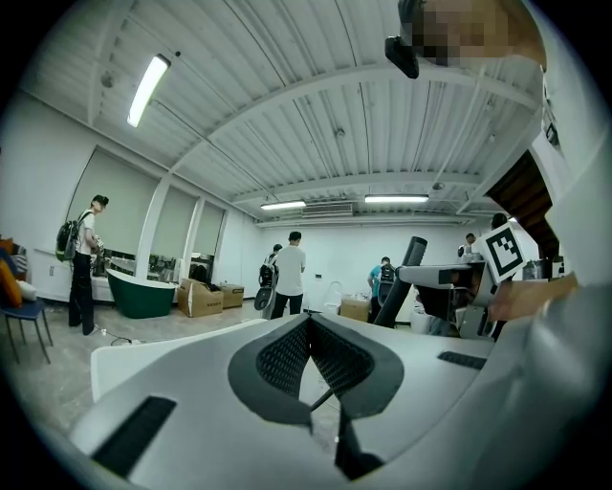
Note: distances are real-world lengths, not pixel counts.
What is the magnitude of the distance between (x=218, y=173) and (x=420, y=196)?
3.808 meters

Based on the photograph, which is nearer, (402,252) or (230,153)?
(230,153)

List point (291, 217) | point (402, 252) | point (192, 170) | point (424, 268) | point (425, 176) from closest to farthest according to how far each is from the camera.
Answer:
point (424, 268)
point (425, 176)
point (192, 170)
point (402, 252)
point (291, 217)

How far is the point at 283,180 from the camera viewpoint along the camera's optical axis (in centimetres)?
272.2

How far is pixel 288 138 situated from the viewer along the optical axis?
170.6cm

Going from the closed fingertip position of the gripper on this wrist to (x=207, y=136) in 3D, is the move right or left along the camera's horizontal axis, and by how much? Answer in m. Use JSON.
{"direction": "left", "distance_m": 1.301}

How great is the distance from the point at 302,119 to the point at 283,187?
152.9cm

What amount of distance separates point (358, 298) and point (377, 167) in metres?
2.522

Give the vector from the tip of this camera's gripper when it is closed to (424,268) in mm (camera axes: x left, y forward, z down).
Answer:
(-143, 45, -22)

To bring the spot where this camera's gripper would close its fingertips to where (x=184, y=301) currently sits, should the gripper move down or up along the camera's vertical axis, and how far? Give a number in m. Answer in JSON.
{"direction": "down", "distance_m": 1.030}

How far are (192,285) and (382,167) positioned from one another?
12.552ft

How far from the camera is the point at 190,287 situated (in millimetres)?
2110

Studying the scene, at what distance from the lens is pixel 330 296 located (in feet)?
10.580

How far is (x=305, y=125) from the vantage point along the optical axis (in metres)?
1.493

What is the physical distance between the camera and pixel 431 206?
270.0cm

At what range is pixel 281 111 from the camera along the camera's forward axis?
4.242ft

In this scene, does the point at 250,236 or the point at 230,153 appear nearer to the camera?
the point at 230,153

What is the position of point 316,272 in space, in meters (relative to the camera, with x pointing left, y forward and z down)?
(-0.267, 3.777, 0.754)

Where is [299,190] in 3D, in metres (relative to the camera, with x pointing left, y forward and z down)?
(0.137, 2.670, -1.017)

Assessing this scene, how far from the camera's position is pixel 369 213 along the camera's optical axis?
366.0cm

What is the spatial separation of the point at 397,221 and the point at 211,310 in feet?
14.592

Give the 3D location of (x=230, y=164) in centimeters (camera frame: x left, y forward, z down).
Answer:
(136.9, 223.7, -144.1)

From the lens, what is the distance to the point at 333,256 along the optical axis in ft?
12.161

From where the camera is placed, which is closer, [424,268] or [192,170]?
[424,268]

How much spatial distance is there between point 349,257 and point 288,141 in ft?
9.394

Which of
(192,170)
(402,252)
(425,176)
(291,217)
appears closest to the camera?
(425,176)

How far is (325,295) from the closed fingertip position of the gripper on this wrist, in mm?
3703
